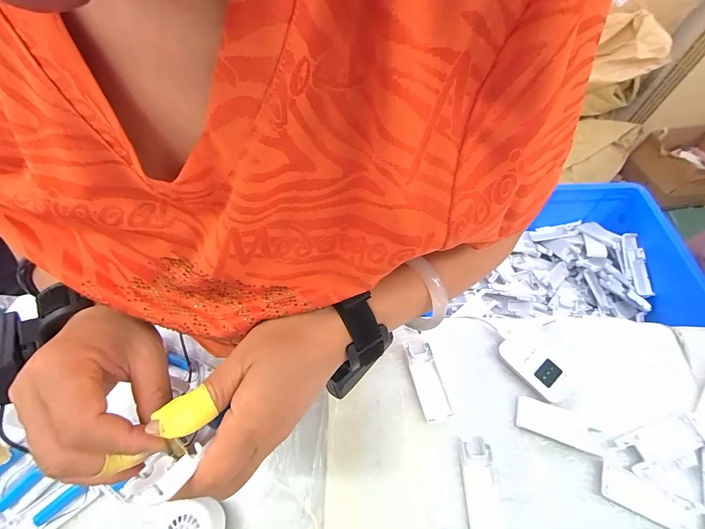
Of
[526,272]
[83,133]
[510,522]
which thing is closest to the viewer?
[83,133]

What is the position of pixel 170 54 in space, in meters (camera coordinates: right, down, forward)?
(-0.078, -0.090, 0.136)

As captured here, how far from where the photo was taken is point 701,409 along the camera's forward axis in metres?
0.420

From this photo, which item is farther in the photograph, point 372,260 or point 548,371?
point 548,371

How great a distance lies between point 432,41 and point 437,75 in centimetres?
1.2

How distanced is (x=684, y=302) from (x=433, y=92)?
80.9 cm

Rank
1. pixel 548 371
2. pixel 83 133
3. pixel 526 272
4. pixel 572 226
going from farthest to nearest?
pixel 572 226, pixel 526 272, pixel 548 371, pixel 83 133

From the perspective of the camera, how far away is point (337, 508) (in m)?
0.368

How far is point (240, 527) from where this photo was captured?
1.195 ft

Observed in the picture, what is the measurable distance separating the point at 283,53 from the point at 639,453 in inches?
22.57

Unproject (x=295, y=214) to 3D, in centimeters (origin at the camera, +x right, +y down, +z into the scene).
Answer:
(-3.2, -2.8, 17.7)

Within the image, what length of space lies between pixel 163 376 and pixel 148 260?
0.248 feet

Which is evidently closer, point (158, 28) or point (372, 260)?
point (158, 28)

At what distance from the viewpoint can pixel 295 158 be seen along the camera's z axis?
0.157 meters

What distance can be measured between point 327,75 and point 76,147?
125 mm

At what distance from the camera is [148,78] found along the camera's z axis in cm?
14.3

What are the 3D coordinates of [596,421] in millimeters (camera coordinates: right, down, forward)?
(320, 206, 415)

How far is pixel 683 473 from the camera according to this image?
15.49 inches

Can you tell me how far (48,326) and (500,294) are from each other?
688 millimetres

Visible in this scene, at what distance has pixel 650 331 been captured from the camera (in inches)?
19.43

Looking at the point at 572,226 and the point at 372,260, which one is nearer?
the point at 372,260

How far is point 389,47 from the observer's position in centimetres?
12.0

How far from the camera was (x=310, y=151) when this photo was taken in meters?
0.156
